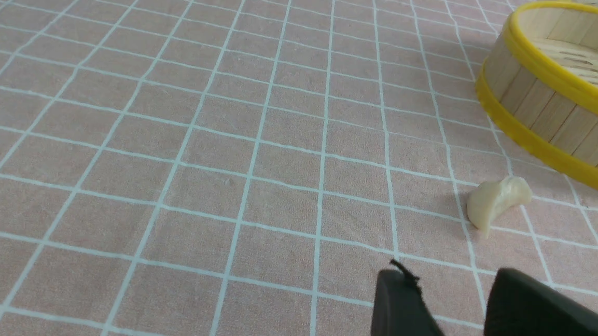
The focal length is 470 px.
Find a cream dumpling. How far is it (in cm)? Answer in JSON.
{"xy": [497, 201], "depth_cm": 31.6}
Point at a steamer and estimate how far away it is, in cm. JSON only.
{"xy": [530, 98], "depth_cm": 37.9}
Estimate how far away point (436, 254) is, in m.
0.291
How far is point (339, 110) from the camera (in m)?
0.391
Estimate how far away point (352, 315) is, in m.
0.247
